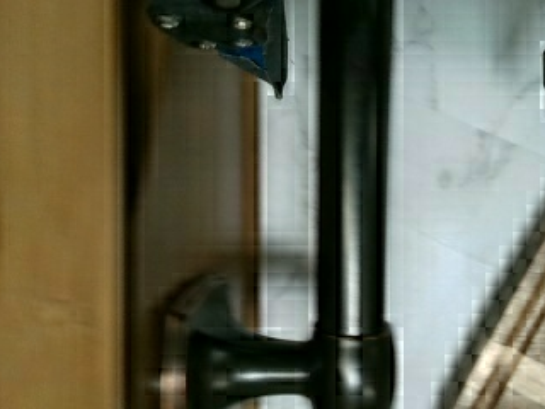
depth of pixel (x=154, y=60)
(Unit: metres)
0.130 m.

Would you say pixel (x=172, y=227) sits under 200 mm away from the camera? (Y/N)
Y.

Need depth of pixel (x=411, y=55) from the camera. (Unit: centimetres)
21.7 cm.

